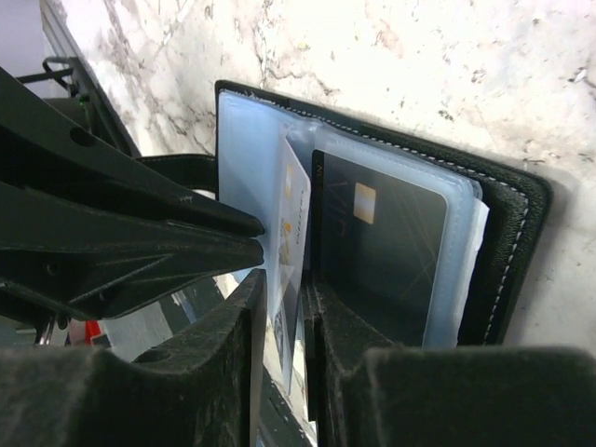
Give me the depth of point (192, 168). In centimetres, please. Leave out the unit.
Answer:
21.4
Estimate the true distance between point (172, 375) and point (256, 211). In centimetres, please. Leave out the unit.
Answer:
14.3
So which is further, point (256, 211) or point (159, 234)?
Answer:
point (256, 211)
need distance point (192, 168) to point (88, 114)
In centimetres, please. Leave out the unit.
Answer:
25.2
Report the point-to-point distance between point (159, 234) and point (386, 94). In centimetres, please. Leave out the unit.
Answer:
9.4
What's farther from the viewpoint: point (172, 375) or point (386, 94)?
Answer:
point (386, 94)
Estimate the distance from the camera to point (79, 283). In centimetres, please. Leave out the unit.
Answer:
16.4
